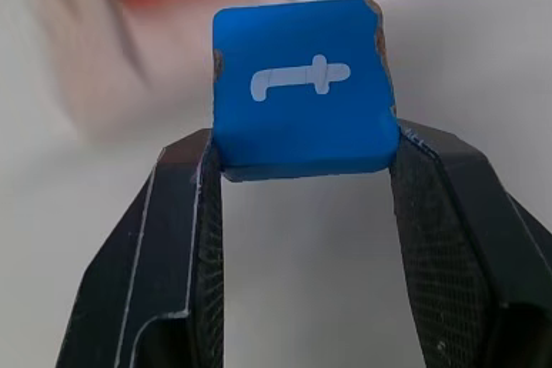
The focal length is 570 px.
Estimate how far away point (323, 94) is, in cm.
9.8
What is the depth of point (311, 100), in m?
0.10
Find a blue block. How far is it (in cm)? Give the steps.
Position in the image: (305, 106)
Edges: (213, 97), (390, 82)
Size in pixels = √((390 - 213)² + (97 - 82)²) = 178 px
True size ≈ 3.1 cm
Distance = focal length · true size / size in pixels = 570 · 3.1 / 178 = 9.9 cm
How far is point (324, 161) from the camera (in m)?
0.09
